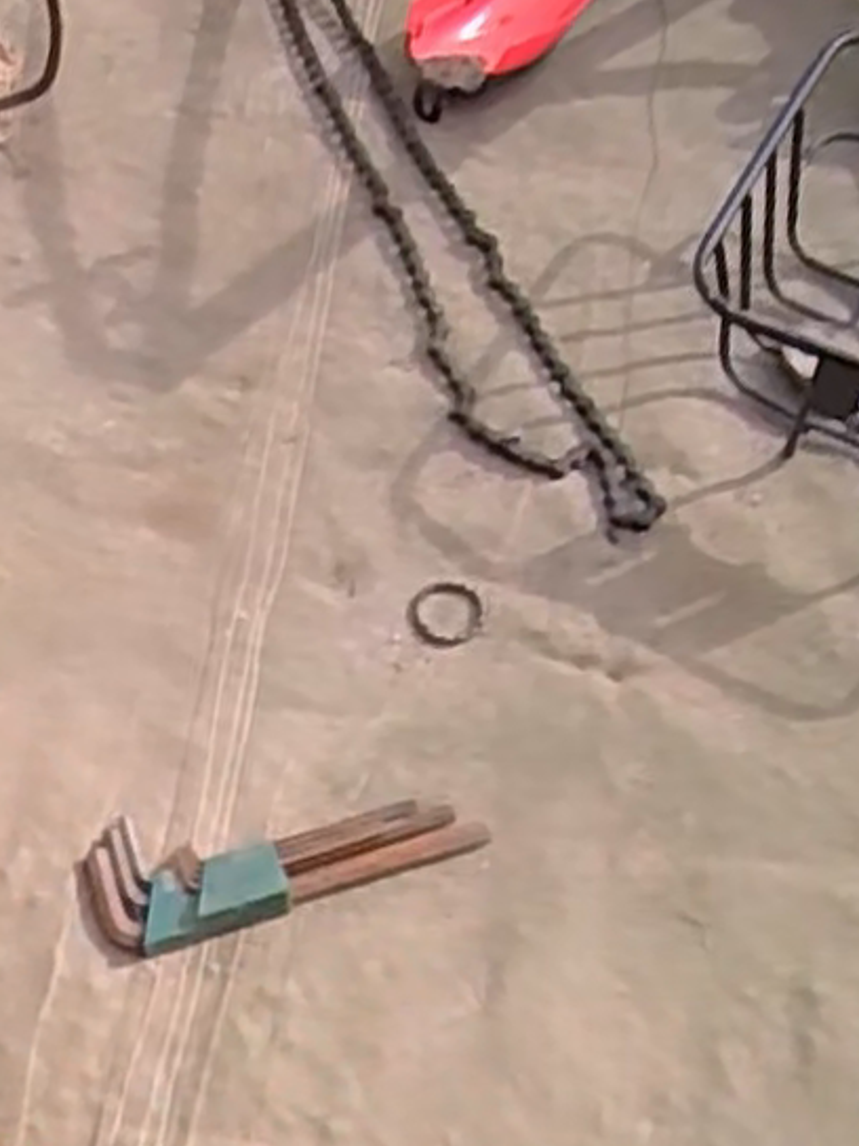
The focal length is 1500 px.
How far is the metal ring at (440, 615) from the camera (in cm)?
76.9
